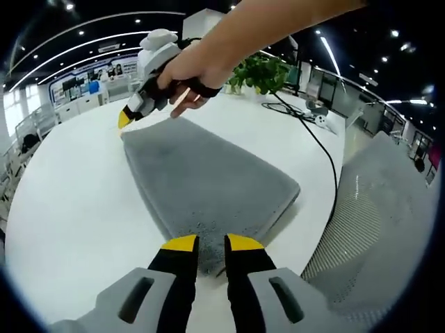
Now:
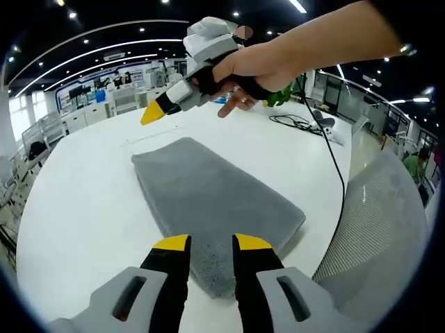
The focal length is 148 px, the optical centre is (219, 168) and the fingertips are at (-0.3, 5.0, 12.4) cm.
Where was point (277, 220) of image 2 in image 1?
[270, 193]
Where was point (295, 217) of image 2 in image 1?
[290, 187]
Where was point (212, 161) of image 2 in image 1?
[203, 137]
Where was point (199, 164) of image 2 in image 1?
[189, 139]
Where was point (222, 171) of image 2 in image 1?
[213, 145]
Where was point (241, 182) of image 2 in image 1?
[233, 156]
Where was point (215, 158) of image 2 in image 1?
[205, 134]
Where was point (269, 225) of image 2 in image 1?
[262, 198]
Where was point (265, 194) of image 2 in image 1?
[258, 167]
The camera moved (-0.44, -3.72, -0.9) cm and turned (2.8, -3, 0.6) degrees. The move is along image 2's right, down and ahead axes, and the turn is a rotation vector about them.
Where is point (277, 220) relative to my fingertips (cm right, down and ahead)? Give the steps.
Same point in image 1: (270, 193)
Lens distortion: too large to triangulate
Depth ≈ 18.9 cm
Right of the camera ≈ 8.3 cm
Down from the camera ≈ 7.5 cm
Offset = (right, down, depth) − fingertips = (8.3, 7.5, 18.9) − (-0.3, 5.0, 12.4) = (8.6, 2.5, 6.5) cm
Would closing now pinch that exact spot? no
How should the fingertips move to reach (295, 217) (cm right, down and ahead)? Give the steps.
Same point in image 1: (290, 187)
Lens distortion: too large to triangulate
Depth ≈ 18.6 cm
Right of the camera ≈ 11.2 cm
Down from the camera ≈ 7.2 cm
Offset = (right, down, depth) − fingertips = (11.2, 7.2, 18.6) − (-0.3, 5.0, 12.4) = (11.5, 2.2, 6.2) cm
Would closing now pinch that exact spot? no
